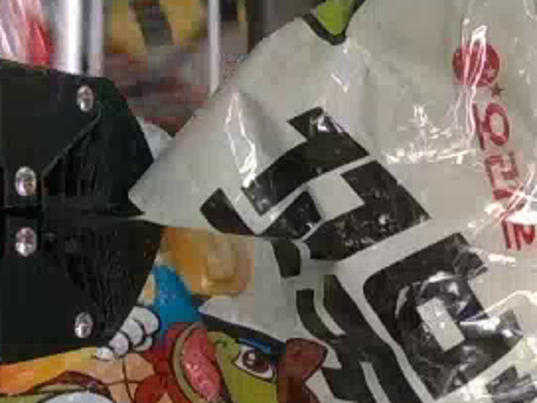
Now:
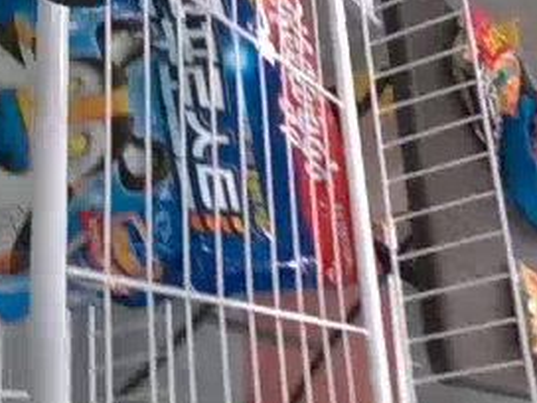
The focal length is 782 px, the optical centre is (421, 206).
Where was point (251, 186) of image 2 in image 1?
out of view
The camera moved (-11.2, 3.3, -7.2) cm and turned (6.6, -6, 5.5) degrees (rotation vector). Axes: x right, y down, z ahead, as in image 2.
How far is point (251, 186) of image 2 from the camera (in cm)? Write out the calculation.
Same point in image 1: out of view, so can't triangulate
Estimated depth ≈ 48.3 cm
